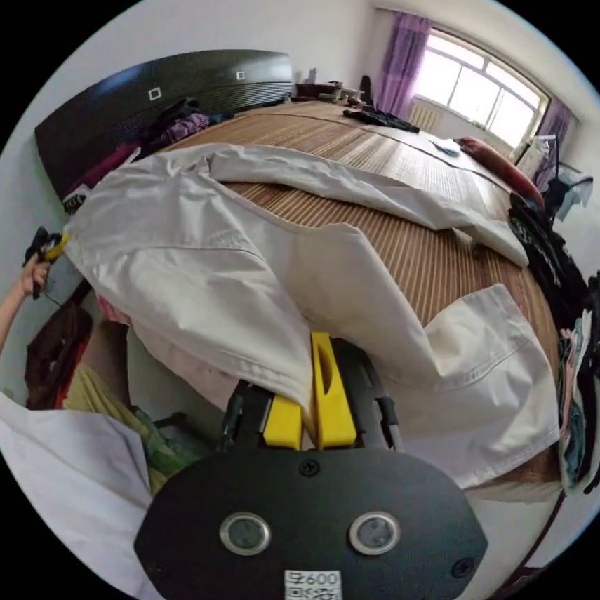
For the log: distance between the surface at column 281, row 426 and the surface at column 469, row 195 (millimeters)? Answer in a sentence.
Between the surface at column 281, row 426 and the surface at column 469, row 195, the distance is 778 millimeters.
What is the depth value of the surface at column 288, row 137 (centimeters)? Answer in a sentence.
In camera coordinates, the surface at column 288, row 137 has a depth of 57.2 centimeters.
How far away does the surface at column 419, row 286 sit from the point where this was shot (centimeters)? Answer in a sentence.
Seen from the camera, the surface at column 419, row 286 lies at a depth of 25.5 centimeters.
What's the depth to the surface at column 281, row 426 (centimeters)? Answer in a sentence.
The z-distance from the camera to the surface at column 281, row 426 is 6.1 centimeters.
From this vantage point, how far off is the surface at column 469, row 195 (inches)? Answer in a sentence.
The range from the camera to the surface at column 469, row 195 is 17.3 inches.
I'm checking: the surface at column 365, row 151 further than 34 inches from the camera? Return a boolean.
False
